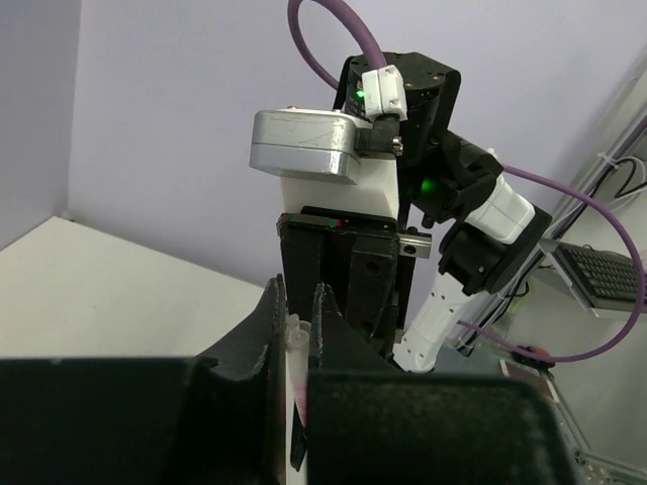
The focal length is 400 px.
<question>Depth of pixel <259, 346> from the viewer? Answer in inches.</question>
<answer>3.4</answer>
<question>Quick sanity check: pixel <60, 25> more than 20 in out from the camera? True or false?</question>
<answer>true</answer>
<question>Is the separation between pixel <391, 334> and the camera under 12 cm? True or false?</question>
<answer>false</answer>
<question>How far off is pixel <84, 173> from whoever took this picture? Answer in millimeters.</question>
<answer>852</answer>
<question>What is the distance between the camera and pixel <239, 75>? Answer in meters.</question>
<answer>0.745</answer>
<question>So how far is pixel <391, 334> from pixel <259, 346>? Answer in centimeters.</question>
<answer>16.8</answer>
